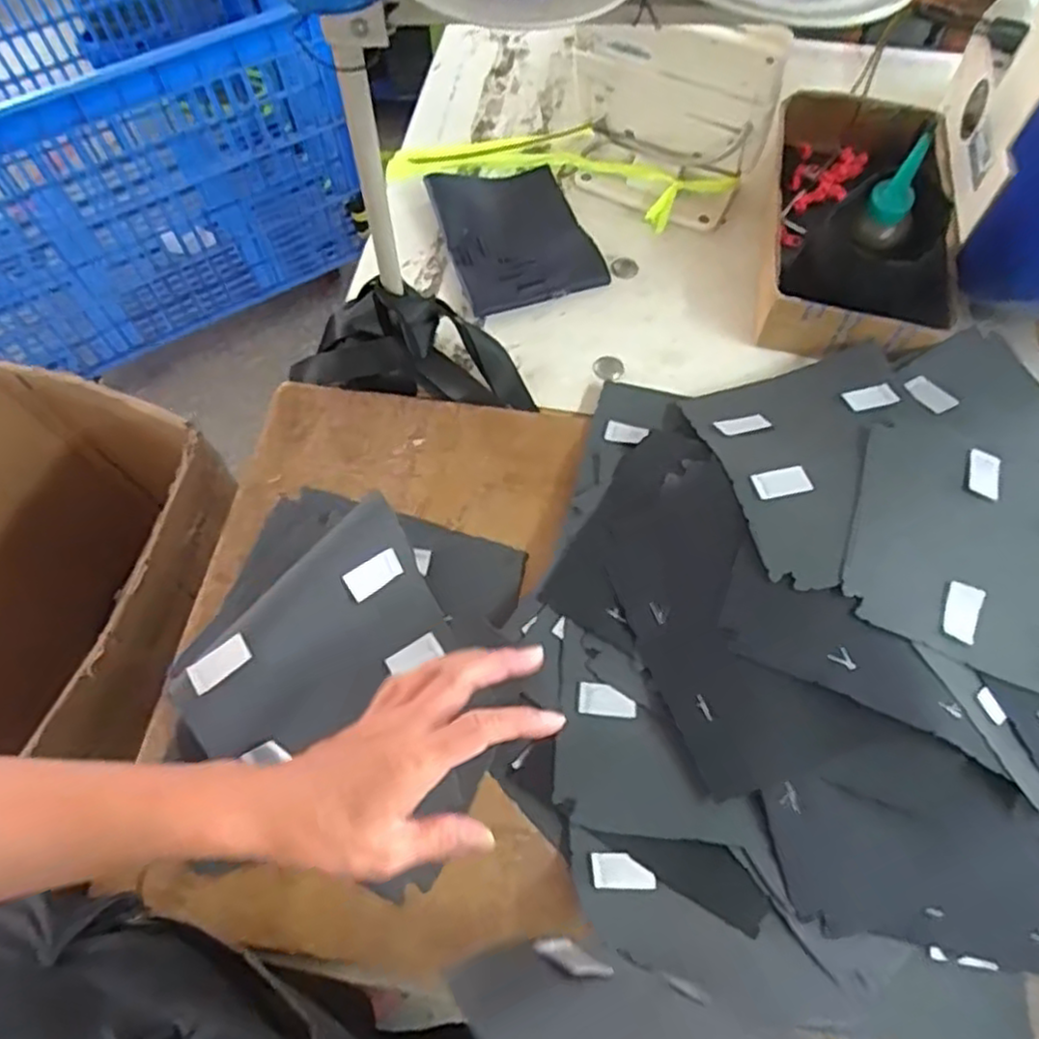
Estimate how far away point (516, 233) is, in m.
0.642
